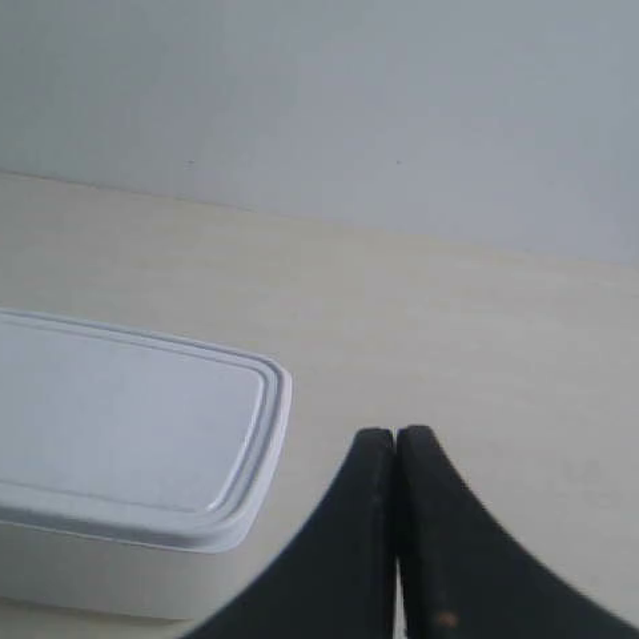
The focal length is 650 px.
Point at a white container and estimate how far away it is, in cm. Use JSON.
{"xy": [108, 454], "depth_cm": 28.7}
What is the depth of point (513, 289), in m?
0.66
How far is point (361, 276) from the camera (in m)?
0.62
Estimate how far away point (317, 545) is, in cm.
7.9
